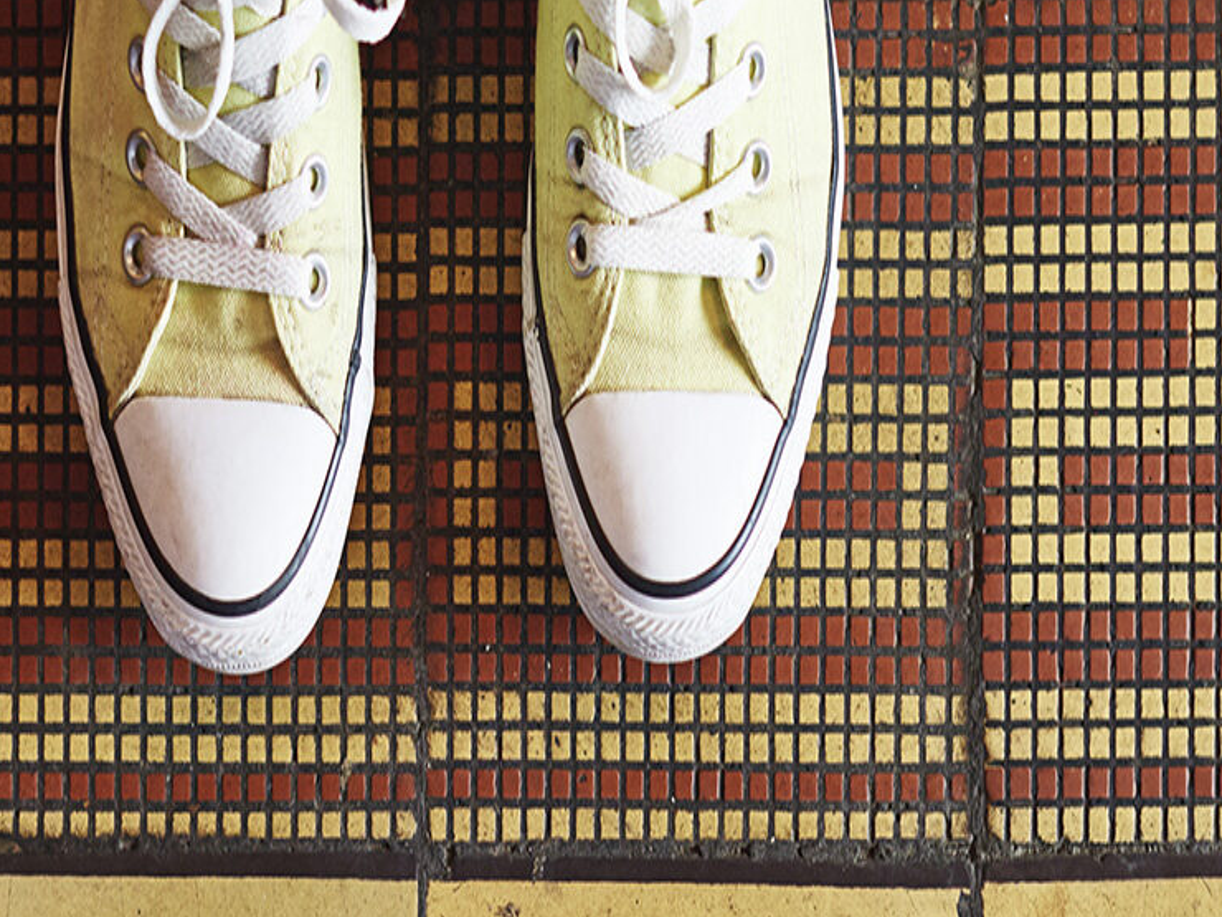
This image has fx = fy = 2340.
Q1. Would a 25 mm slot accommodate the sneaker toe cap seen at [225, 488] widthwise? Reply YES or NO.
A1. NO.

